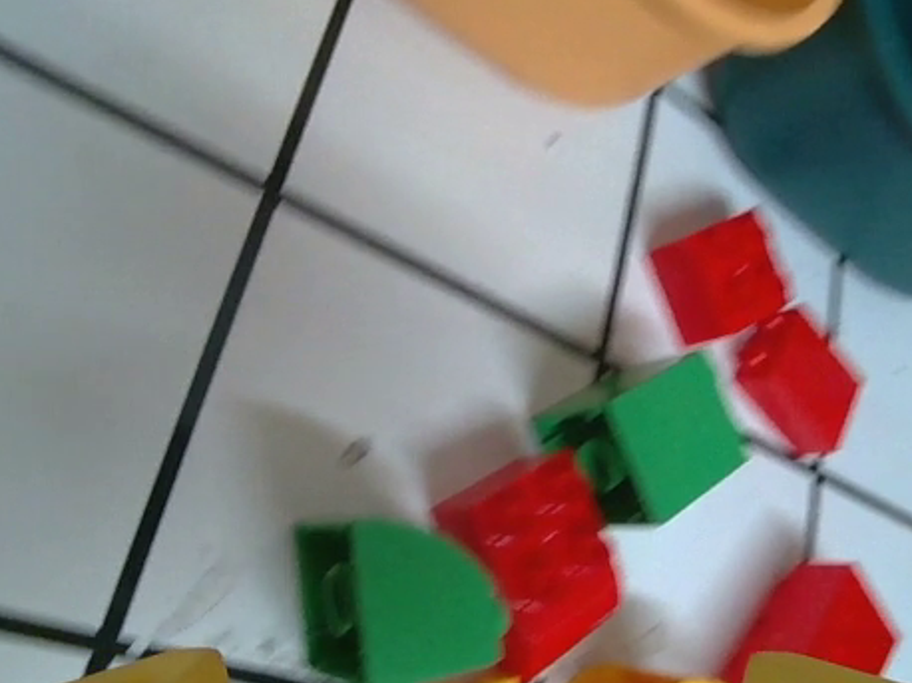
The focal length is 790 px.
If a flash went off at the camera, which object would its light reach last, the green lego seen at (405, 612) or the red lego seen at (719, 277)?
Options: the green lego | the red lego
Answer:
the red lego
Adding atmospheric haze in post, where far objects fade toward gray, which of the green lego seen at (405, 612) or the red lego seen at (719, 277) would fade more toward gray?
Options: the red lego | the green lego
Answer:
the red lego
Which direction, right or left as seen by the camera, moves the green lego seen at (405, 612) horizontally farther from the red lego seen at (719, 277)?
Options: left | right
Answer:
left
